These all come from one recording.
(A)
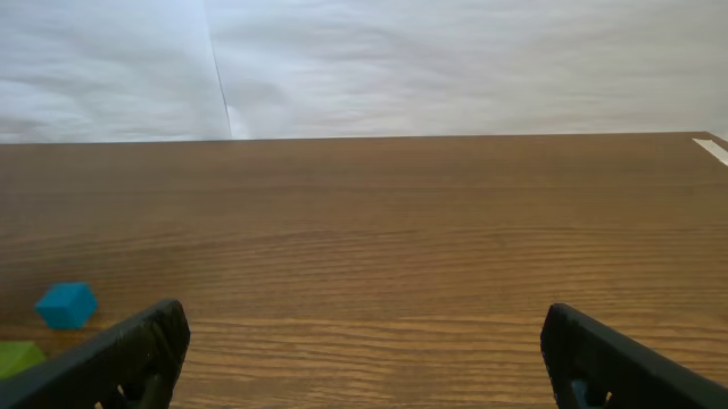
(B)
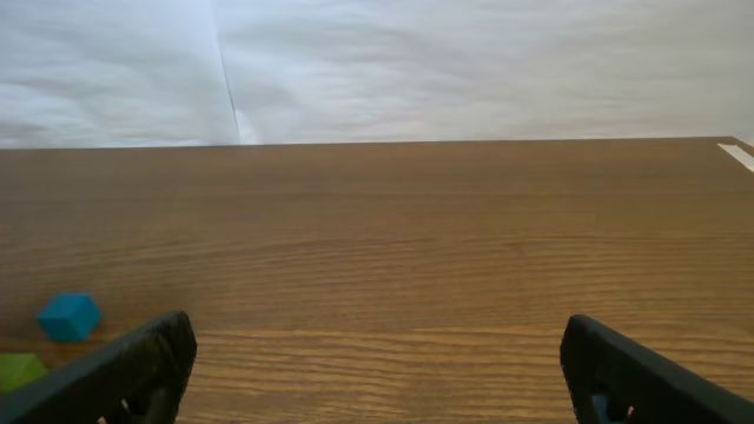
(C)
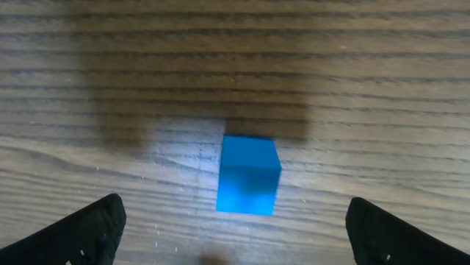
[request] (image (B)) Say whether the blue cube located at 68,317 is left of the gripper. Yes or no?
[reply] Yes.
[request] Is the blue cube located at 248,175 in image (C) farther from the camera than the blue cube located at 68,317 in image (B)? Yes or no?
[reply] No.
